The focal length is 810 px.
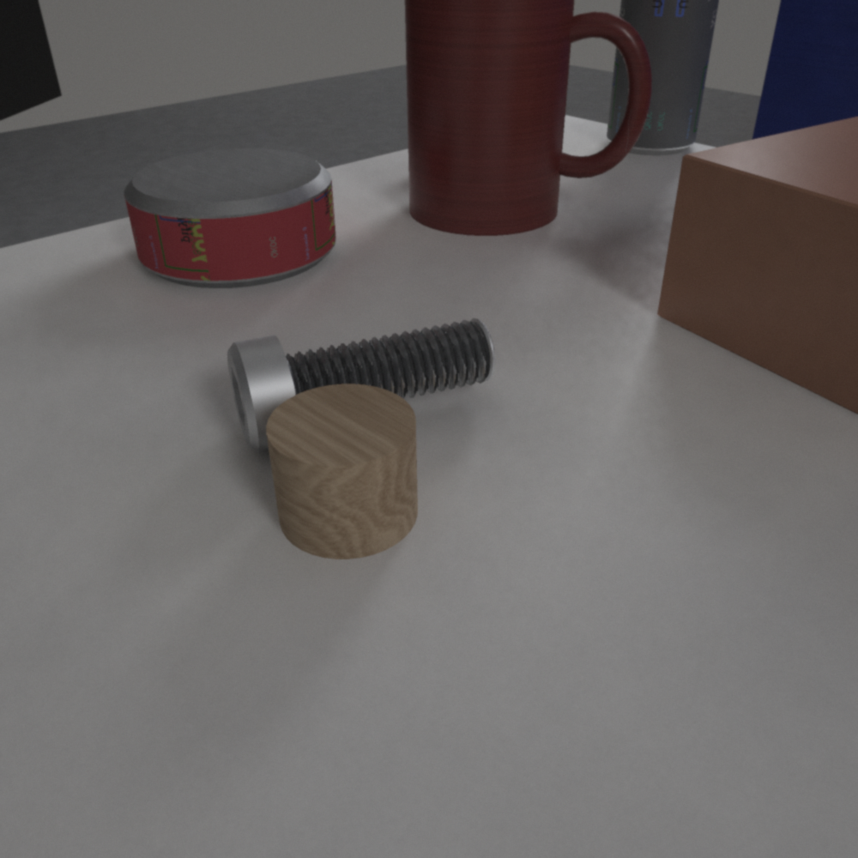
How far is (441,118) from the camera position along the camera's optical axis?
34.8 centimetres

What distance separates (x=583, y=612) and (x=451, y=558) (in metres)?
0.034

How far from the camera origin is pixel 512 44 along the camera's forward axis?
1.072 feet

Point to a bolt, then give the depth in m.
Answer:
(356,365), 0.225 m

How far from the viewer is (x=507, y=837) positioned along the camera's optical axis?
0.135 metres

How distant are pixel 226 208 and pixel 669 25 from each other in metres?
0.280

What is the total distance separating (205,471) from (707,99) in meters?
5.117

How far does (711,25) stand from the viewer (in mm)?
446

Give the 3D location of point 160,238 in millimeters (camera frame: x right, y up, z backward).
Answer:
(-105, 74, -315)

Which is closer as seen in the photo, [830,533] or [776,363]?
[830,533]

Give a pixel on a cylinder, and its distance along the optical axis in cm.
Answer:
[344, 469], 17.8 cm

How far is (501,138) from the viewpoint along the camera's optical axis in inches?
13.65

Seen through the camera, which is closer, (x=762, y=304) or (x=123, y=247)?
(x=762, y=304)

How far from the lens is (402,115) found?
4.397 metres

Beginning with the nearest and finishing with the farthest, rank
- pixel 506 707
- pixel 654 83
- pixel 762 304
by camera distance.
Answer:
pixel 506 707 → pixel 762 304 → pixel 654 83

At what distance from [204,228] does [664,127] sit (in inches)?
11.41

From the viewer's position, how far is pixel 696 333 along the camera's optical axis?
0.937 ft

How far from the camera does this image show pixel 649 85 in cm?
35.0

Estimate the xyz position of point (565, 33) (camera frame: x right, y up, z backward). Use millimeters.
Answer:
(58, 166, -340)
